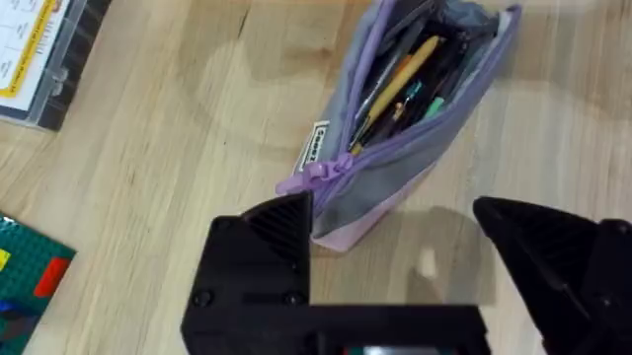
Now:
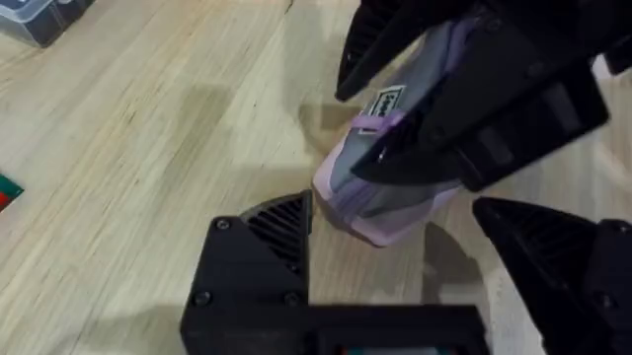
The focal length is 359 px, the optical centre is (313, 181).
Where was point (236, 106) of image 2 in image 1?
[210, 147]
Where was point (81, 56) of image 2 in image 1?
[84, 132]
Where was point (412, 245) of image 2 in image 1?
[371, 243]
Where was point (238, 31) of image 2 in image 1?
[199, 71]
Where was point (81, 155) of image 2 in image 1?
[105, 216]
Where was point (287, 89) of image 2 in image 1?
[250, 119]
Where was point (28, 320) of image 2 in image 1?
[104, 340]
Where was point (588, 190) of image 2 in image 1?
[551, 157]
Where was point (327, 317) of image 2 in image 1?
on the gripper
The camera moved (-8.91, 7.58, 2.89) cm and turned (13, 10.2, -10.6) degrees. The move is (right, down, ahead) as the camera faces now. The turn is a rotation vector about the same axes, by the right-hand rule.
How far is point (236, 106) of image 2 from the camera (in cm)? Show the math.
Match in image 1: (210, 147)
Lens distortion: small
Corrected for the turn = (210, 147) rotated by (-13, -10.2, 10.6) degrees = (138, 203)
Shift in x = 138 − 236 = -98 px
Pixels from centre = 138 − 313 = -175 px
Depth = (focal length × move right − pixels from centre × move ahead) ÷ shift = (359 × (-8.91) − (-175) × 2.89) ÷ (-98) = (-3198.69 − (-505.75)) ÷ (-98) = -2692.94 ÷ (-98) = 27.5 cm
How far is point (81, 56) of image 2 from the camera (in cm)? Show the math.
Match in image 1: (84, 132)
Lens distortion: small
Corrected for the turn = (84, 132) rotated by (-13, -10.2, 10.6) degrees = (-5, 160)
Shift in y = 160 − 56 = 104 px
Pixels from centre = 160 − 181 = -21 px
Depth = (focal length × move down − pixels from centre × move ahead) ÷ shift = (359 × 7.58 − (-21) × 2.89) ÷ 104 = (2721.22 − (-60.69)) ÷ 104 = 2781.91 ÷ 104 = 26.7 cm
